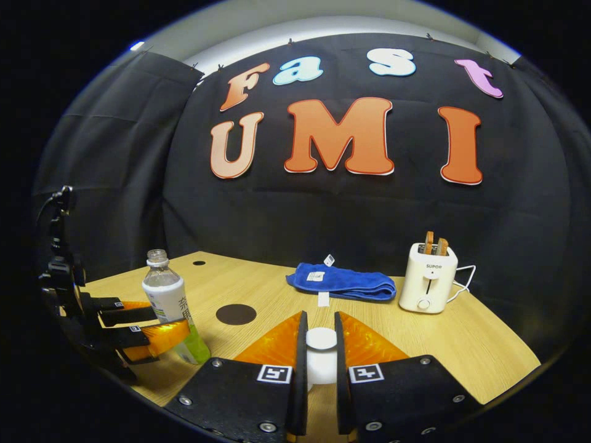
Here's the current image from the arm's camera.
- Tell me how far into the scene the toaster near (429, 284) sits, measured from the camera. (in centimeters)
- Roughly 33.4 cm from the viewpoint.
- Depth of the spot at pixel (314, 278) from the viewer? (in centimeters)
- Somewhere near 59.0 cm.
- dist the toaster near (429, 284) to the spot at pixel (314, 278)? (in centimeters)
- The distance is about 34.7 cm.
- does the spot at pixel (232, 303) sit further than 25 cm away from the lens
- Yes
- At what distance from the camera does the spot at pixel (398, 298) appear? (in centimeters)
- It's about 44.8 cm away.
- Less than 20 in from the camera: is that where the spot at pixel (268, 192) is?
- No
